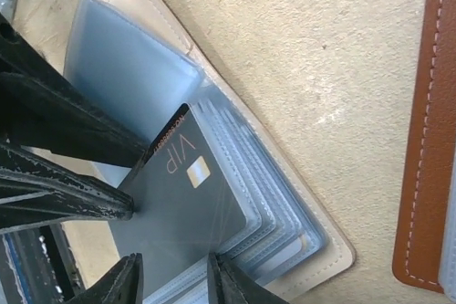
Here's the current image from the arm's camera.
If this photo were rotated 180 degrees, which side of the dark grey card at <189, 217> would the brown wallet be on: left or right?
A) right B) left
B

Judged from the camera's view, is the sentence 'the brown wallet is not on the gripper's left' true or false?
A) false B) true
B

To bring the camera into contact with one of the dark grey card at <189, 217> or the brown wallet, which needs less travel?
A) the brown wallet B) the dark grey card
A

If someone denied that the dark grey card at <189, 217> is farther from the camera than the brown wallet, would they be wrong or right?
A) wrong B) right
A

